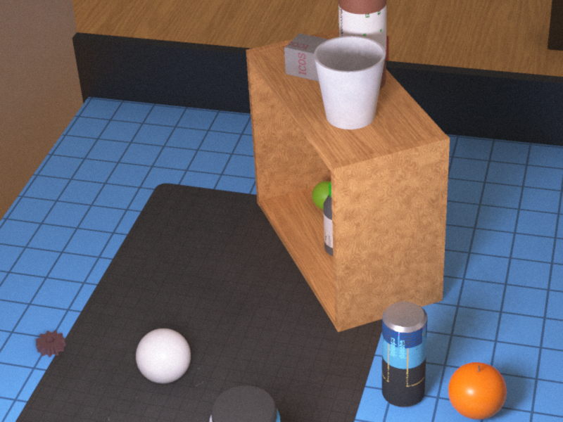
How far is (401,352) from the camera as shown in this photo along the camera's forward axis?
143.6cm

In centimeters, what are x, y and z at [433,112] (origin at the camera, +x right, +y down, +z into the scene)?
(24.2, -15.8, 194.6)

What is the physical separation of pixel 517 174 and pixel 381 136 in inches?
17.46

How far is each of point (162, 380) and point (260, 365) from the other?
0.13 meters

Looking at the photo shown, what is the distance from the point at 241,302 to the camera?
166.4 cm

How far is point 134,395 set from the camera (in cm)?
153.3

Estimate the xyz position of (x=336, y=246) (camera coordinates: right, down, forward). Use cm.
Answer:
(6.9, 4.4, 152.0)

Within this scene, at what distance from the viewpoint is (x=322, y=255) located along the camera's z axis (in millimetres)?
1720

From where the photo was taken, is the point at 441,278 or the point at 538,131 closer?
the point at 441,278

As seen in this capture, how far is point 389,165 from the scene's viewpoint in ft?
4.84

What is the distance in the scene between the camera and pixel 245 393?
1.36 metres

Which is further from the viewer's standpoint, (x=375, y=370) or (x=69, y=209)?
(x=69, y=209)

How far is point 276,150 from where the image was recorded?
178.5cm

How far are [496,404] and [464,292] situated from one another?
24.7cm

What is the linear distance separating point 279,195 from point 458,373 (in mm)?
485

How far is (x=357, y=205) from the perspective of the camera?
1.49 m

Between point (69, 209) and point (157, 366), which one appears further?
point (69, 209)
